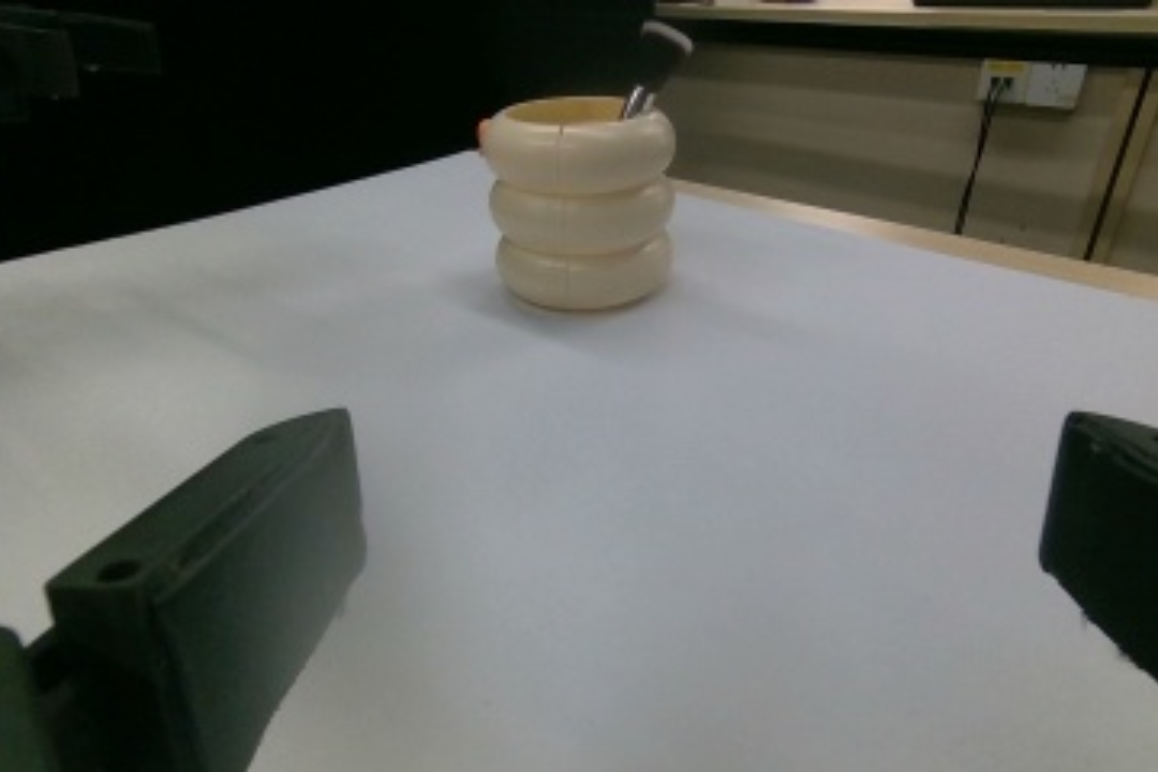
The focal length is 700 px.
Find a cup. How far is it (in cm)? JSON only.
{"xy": [583, 194], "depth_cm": 35.0}
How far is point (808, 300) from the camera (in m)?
0.39
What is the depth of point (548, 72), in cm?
120.6
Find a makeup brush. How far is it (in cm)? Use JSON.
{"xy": [664, 43], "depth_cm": 35.4}
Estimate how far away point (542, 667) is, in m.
0.20
